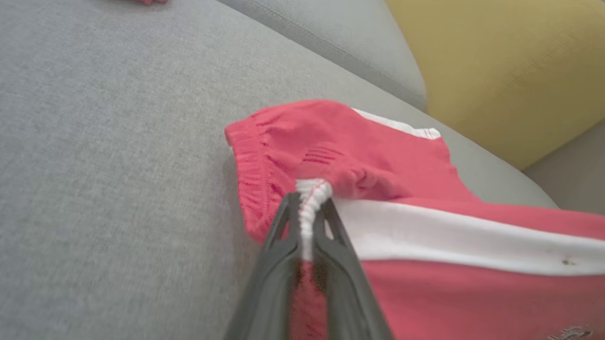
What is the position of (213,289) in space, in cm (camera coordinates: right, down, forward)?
(-4.8, 6.4, 16.0)

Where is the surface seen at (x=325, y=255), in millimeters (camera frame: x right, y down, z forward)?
(6, 22, 78)

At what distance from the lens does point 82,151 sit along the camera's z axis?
0.541 ft

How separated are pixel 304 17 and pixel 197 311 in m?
0.548

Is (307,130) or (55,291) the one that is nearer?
(55,291)

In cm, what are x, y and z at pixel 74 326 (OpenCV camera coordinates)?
(-9.9, 6.8, 12.6)

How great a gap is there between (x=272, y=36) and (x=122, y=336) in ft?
1.150

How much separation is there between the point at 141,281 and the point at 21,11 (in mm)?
209

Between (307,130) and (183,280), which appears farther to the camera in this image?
(307,130)

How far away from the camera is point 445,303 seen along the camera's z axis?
0.394 feet

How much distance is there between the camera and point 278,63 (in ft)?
1.079

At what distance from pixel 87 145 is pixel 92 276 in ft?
0.246

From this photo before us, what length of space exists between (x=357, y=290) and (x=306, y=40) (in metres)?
0.568

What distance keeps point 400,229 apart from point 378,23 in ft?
2.460

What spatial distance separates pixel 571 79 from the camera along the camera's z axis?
0.570 m

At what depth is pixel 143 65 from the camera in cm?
22.3

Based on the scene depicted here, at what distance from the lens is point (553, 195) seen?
2.325 feet

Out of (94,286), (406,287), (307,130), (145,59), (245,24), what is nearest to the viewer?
(406,287)

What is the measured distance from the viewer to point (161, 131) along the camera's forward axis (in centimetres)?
19.6

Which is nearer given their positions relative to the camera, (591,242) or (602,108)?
(591,242)

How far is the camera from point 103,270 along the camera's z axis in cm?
14.1

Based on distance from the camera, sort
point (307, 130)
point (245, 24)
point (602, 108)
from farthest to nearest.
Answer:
1. point (602, 108)
2. point (245, 24)
3. point (307, 130)

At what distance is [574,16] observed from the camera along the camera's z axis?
1.760ft
